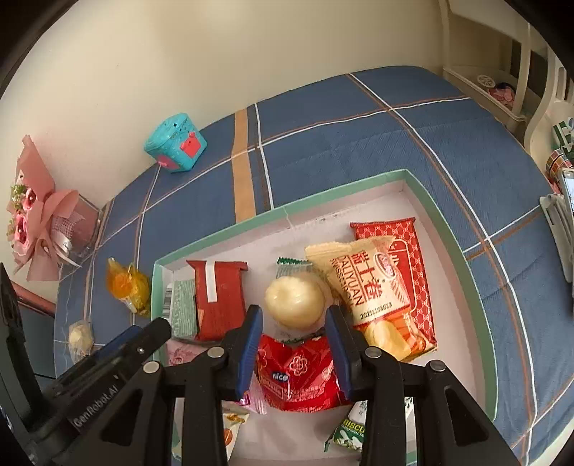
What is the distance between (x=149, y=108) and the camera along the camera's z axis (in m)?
0.296

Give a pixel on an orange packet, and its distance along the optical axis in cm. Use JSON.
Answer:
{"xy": [125, 286], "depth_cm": 21.3}

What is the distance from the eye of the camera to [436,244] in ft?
0.518

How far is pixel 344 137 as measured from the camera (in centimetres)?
24.1

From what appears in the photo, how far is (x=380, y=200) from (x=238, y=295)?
0.155 m

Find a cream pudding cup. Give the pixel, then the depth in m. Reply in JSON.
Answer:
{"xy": [293, 304], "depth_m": 0.126}

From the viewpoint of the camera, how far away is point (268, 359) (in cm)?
12.8

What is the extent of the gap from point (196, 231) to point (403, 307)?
0.240 metres

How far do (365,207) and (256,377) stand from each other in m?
0.176

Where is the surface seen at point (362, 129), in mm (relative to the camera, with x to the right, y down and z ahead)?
(91, -156, 239)

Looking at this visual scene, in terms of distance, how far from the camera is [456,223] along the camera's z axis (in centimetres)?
16.3

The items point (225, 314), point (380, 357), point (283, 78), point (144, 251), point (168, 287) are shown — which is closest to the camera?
point (380, 357)

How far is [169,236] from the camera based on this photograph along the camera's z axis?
272mm

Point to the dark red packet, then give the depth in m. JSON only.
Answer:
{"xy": [219, 297], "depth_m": 0.172}

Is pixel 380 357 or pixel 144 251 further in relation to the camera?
pixel 144 251

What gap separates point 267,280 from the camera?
20.0 cm

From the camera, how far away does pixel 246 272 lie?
0.692ft

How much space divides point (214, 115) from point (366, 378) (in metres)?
0.472

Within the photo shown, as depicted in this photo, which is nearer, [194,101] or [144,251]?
[144,251]

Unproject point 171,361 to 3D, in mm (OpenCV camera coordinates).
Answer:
(-107, 97, 159)
